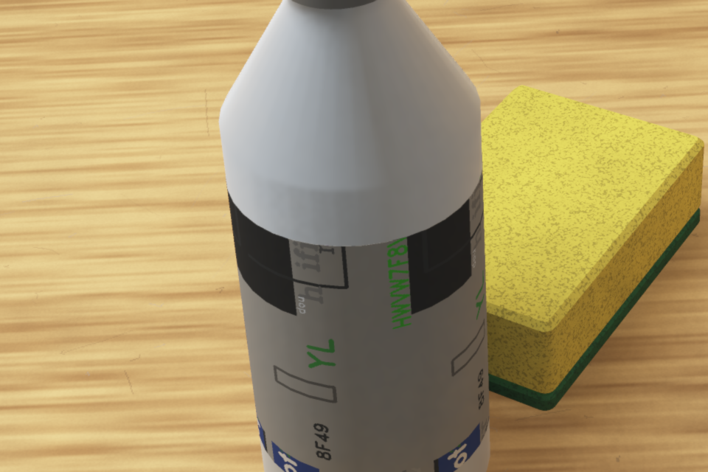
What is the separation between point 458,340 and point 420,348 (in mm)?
13

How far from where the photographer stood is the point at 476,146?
1.593 ft

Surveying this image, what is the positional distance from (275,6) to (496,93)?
0.350 ft

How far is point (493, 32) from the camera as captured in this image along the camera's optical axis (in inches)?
29.00

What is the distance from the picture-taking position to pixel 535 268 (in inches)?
22.54

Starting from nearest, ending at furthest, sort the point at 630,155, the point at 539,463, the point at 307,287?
the point at 307,287 < the point at 539,463 < the point at 630,155

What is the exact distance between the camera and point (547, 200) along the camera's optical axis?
598mm

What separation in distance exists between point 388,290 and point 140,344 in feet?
0.478

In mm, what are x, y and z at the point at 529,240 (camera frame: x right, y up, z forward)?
(52, -1, 583)

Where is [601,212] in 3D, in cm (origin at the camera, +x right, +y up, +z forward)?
(7.5, 0.7, 59.2)

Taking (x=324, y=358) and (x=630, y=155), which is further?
(x=630, y=155)

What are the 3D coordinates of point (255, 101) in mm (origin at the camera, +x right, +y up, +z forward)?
(-24, 33, 474)

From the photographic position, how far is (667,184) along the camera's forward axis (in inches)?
23.71

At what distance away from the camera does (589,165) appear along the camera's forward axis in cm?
61.0

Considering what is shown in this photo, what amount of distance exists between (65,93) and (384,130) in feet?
0.929

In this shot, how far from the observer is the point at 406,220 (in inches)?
18.69

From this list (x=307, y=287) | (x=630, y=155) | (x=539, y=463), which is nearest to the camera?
(x=307, y=287)

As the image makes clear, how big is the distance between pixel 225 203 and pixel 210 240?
0.021m

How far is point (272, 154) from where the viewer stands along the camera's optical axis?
1.543ft

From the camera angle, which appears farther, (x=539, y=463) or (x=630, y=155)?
(x=630, y=155)

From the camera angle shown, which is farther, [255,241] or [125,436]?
[125,436]

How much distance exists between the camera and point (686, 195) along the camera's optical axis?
0.618 metres
